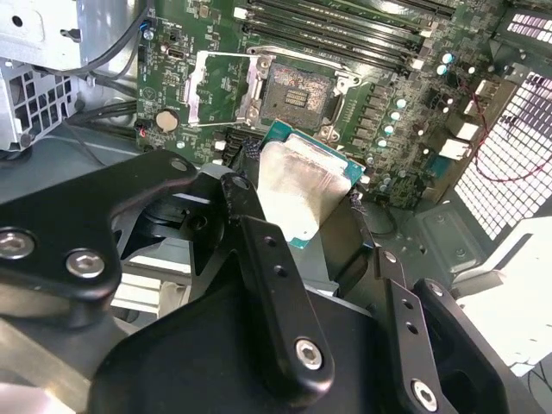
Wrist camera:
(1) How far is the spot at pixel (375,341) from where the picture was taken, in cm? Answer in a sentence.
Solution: The camera is separated from the spot at pixel (375,341) by 8.0 cm.
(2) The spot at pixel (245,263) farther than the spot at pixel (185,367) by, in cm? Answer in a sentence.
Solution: Measured from the camera, the spot at pixel (245,263) sits behind the spot at pixel (185,367) by 2.2 cm.
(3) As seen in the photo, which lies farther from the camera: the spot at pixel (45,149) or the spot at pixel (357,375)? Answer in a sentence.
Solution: Of the spot at pixel (45,149) and the spot at pixel (357,375), the one with the larger depth is the spot at pixel (45,149).
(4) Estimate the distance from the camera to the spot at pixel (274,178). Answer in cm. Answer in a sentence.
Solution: The spot at pixel (274,178) sits 14.0 cm from the camera.
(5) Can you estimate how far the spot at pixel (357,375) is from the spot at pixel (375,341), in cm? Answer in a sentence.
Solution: Measured in 3D, the distance from the spot at pixel (375,341) to the spot at pixel (357,375) is 1.3 cm.
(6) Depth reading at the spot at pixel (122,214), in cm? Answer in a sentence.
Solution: From where the picture was taken, the spot at pixel (122,214) is about 7.9 cm away.
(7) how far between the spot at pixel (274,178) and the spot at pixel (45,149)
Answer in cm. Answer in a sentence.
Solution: The distance from the spot at pixel (274,178) to the spot at pixel (45,149) is 27.6 cm.
